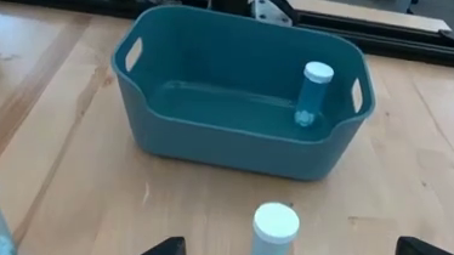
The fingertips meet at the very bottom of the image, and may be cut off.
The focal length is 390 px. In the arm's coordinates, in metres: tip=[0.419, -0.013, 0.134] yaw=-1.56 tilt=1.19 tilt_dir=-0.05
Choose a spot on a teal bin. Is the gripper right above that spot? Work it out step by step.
Teal bin: at (239, 91)
Where the gripper would land: below the picture
Offset right in the picture ≈ -0.006 m
Offset up in the picture ≈ 0.303 m
Picture right, in the arm's axes = (cos(yaw), sin(yaw)) = (cos(-1.56), sin(-1.56)) = (0.011, -1.000)
Picture up, in the arm's axes = (-sin(yaw), cos(yaw)) = (1.000, 0.011)
Move = offset right × picture right + offset up × picture up = -0.006 × (0.011, -1.000) + 0.303 × (1.000, 0.011) = (0.303, 0.009) m
Target = tip + move = (0.419, -0.013) + (0.303, 0.009) = (0.722, -0.004) m
Distance to move = √(0.303² + 0.009²) = 0.303 m
Lined up (within 0.02 m)? 0.303 ≥ 0.02, so no
